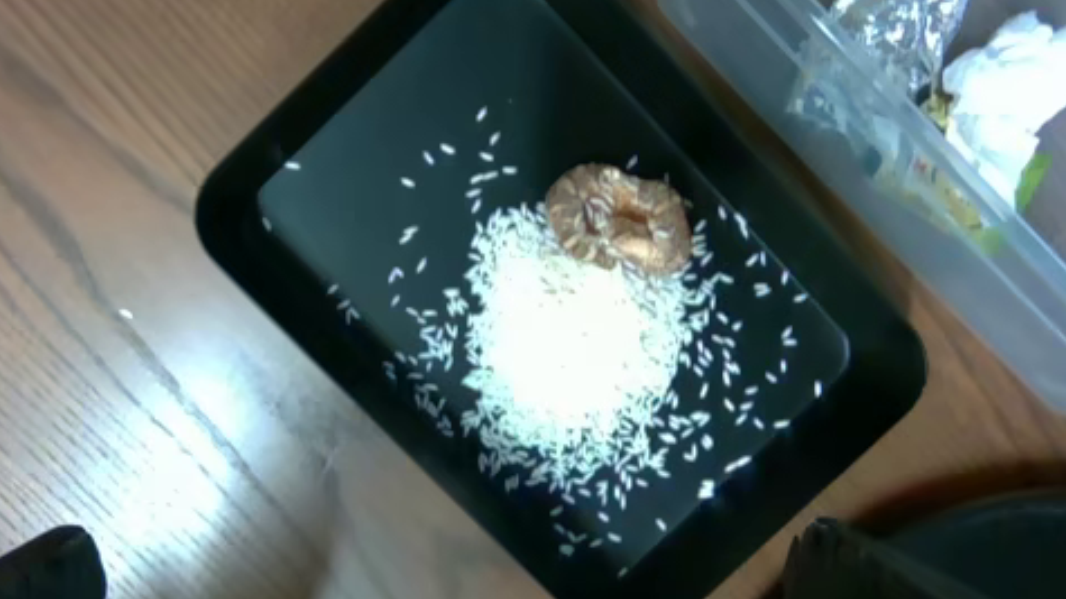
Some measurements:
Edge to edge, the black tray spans 7.7 in.
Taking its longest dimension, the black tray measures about 11.0 in.
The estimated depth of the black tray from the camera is 12.5 in.
